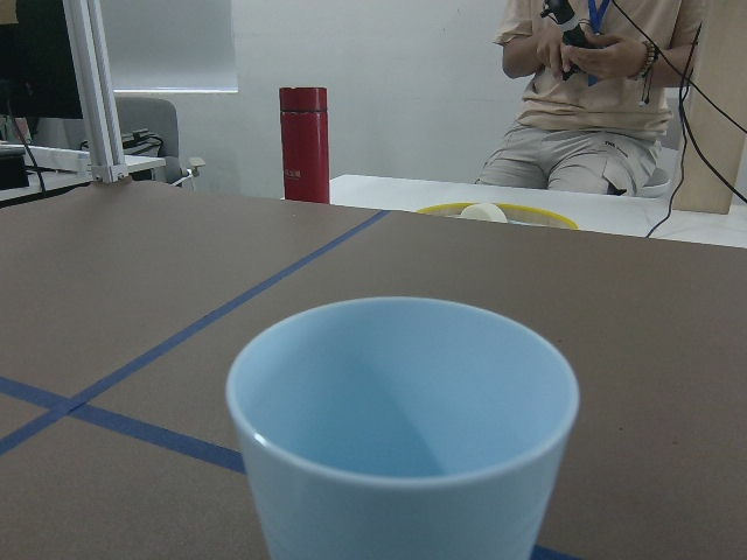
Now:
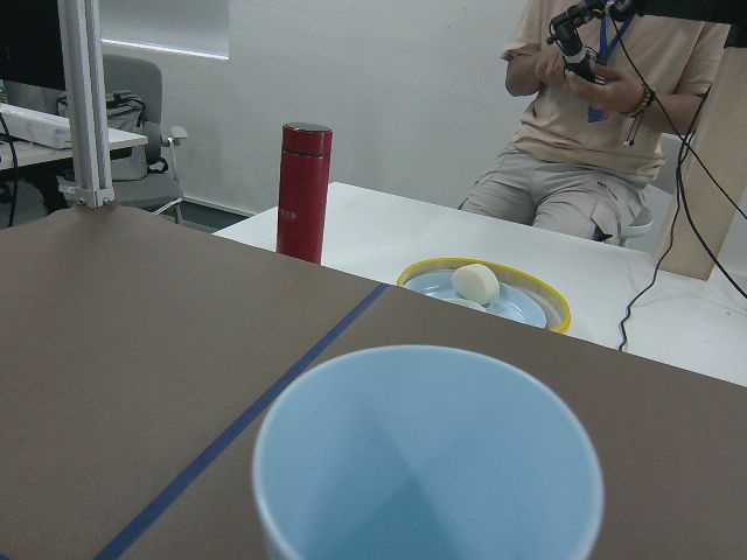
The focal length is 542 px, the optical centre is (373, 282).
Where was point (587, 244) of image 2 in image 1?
[600, 197]
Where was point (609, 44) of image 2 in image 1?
[599, 7]
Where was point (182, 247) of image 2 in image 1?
[192, 201]
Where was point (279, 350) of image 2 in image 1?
[283, 254]
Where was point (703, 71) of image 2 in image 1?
[697, 19]
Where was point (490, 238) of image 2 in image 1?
[501, 200]
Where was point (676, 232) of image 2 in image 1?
[686, 167]
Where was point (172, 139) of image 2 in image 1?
[191, 170]
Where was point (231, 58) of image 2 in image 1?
[240, 91]
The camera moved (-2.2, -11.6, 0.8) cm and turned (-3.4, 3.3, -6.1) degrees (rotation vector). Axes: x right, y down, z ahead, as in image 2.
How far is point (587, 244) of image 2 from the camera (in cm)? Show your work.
In image 1: (600, 197)
Lens distortion: small
Without the rotation = (600, 197) rotated by (3.4, -3.3, 6.1) degrees = (575, 189)
Parallax in y = 189 - 244 = -55 px
Pixels from centre = 189 - 282 = -93 px
Depth = (focal length * move down - pixels from centre * move ahead) / parallax = (542 * (-11.6) - (-93) * 0.8) / (-55) = (-6287.2 - (-74.4)) / (-55) = -6212.8 / (-55) = 113.0 cm
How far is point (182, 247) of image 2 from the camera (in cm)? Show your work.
In image 1: (192, 201)
Lens distortion: small
Without the rotation = (192, 201) rotated by (3.4, -3.3, 6.1) degrees = (166, 145)
Parallax in y = 145 - 247 = -102 px
Pixels from centre = 145 - 282 = -137 px
Depth = (focal length * move down - pixels from centre * move ahead) / parallax = (542 * (-11.6) - (-137) * 0.8) / (-102) = (-6287.2 - (-109.6)) / (-102) = -6177.6 / (-102) = 60.6 cm
